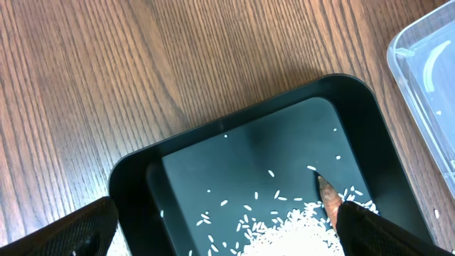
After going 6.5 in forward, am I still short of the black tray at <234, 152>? No.
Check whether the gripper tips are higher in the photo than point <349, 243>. Yes.
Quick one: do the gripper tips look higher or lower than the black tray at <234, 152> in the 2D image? Lower.
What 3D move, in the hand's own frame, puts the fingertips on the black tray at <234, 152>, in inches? 0.2 in right, 1.1 in down and 3.6 in forward.
